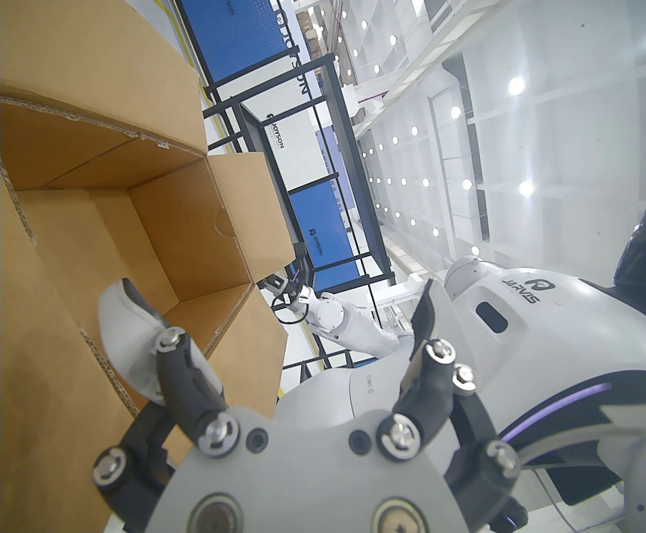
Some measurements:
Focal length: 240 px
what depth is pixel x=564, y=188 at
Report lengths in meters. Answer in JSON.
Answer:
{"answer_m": 3.727}
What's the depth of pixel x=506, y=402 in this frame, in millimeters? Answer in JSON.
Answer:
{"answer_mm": 281}
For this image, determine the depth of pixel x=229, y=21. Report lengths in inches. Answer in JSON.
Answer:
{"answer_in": 93.0}
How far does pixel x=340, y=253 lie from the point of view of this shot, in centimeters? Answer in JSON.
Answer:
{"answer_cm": 330.2}
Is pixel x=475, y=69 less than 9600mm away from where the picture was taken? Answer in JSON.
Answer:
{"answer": true}
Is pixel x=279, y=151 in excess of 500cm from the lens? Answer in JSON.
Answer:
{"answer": false}
